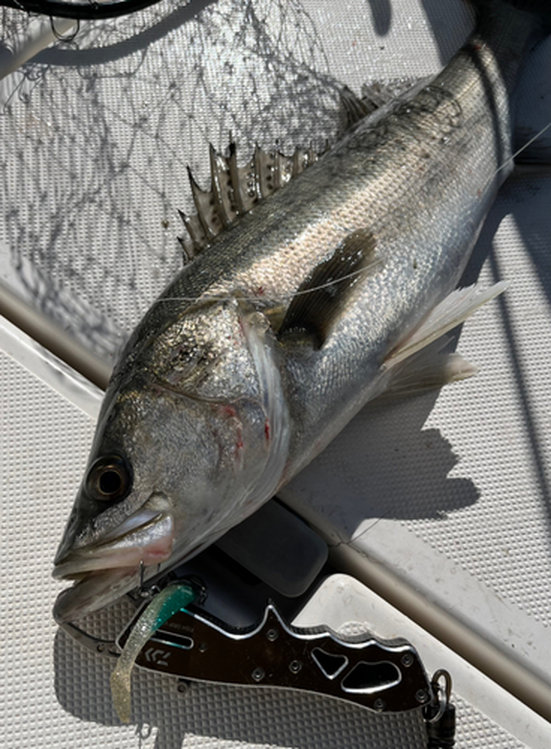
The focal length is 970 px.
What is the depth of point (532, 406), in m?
0.671
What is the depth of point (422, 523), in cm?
62.6
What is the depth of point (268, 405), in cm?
55.8
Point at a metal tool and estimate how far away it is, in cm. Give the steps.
Pixel: (289, 659)
Edges: (122, 635), (427, 680)
Size in the image = sqrt((427 - 122)^2 + (680 - 635)^2) = 308 px
Real size ≈ 17.5 cm
Distance from the camera = focal length * real size / size in the image = 970 * 17.5 / 308 = 55.1 cm
